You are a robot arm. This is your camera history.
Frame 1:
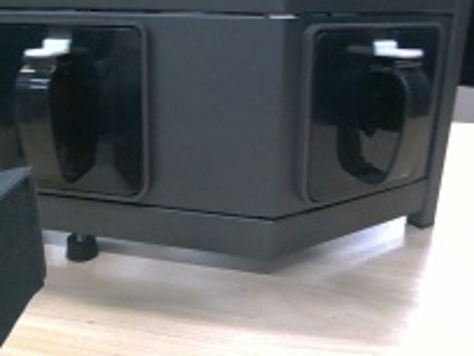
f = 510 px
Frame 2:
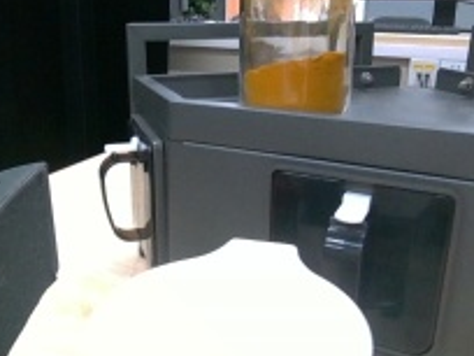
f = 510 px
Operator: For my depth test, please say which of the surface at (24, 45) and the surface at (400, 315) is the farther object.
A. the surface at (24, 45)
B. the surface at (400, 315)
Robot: A
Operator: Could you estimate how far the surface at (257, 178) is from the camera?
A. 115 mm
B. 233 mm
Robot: B
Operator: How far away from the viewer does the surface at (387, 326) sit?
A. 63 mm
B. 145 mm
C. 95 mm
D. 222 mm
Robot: D
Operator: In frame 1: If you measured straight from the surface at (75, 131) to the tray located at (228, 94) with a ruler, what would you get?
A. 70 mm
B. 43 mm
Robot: A
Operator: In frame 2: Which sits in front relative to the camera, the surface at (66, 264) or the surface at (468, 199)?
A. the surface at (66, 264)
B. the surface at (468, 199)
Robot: B
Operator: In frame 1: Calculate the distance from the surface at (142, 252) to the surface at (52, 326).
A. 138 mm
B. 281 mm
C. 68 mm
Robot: C
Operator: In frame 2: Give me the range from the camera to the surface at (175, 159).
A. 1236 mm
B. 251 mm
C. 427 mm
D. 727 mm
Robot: B
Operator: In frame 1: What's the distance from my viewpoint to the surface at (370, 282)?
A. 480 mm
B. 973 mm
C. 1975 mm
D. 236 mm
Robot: D
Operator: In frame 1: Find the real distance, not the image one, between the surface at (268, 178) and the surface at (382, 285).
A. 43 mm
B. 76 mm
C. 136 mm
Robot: B
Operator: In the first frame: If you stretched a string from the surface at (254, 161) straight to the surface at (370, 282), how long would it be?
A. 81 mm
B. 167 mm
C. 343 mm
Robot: A
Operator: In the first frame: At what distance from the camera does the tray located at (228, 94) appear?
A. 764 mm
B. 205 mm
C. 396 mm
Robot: B
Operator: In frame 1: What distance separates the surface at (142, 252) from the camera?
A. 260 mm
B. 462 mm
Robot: A
